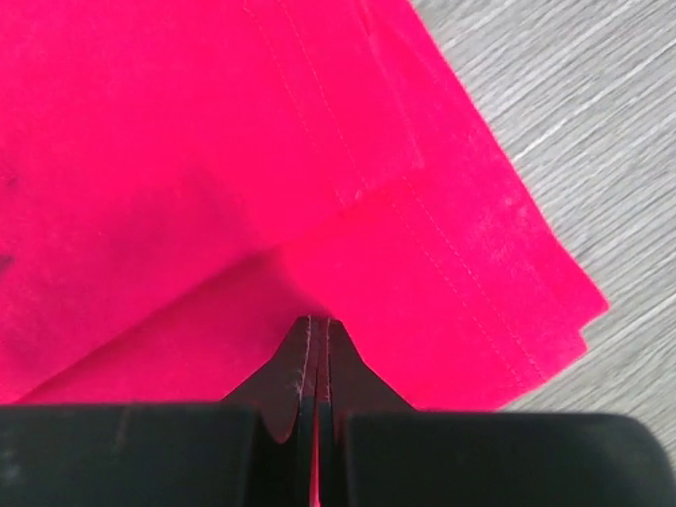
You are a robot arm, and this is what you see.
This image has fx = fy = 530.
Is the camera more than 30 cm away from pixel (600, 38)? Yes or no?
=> No.
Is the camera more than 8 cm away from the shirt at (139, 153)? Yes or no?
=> Yes.
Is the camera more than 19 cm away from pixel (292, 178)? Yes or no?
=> No.
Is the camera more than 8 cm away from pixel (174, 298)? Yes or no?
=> Yes.
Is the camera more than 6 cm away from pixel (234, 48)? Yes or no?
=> Yes.
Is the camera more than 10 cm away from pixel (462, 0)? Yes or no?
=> Yes.
